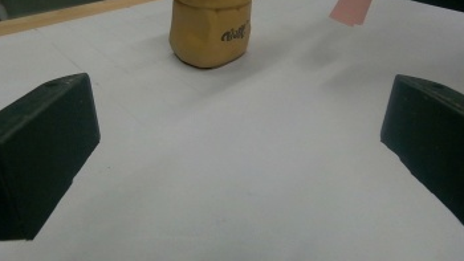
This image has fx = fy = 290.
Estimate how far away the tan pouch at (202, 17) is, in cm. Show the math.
Actual size: about 7.3 cm
Edge pixels: (172, 15), (249, 20)
Apparent size = sqrt((249 - 172)^2 + (20 - 15)^2) = 77 px
Distance from the camera = focal length * actual size / apparent size = 290 * 7.3 / 77 = 27.5 cm
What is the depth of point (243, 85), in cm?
26.5
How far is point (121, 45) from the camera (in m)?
0.31
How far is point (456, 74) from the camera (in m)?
0.31
